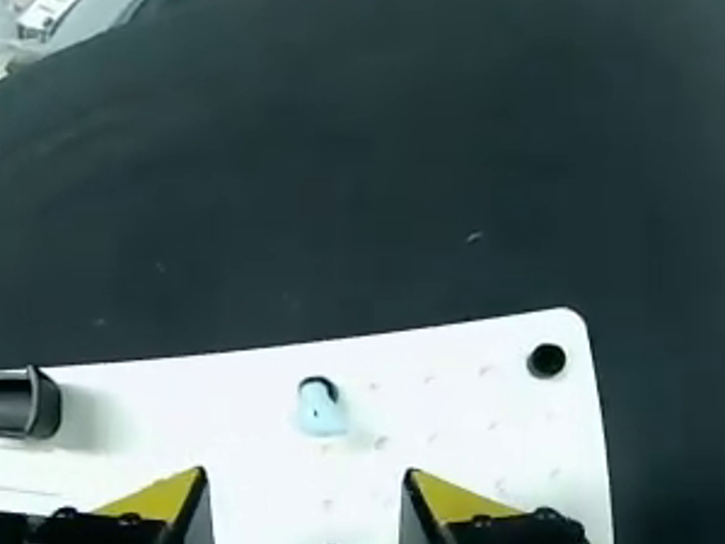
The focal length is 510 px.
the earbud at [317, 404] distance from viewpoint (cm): 14.6
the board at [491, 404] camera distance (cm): 17.1
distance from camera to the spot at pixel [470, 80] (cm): 23.1
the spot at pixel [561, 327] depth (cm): 17.8
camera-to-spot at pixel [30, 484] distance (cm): 17.7
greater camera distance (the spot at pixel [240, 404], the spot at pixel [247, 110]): spot at pixel [247, 110]
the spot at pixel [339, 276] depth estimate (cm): 20.3
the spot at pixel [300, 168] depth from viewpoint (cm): 22.4
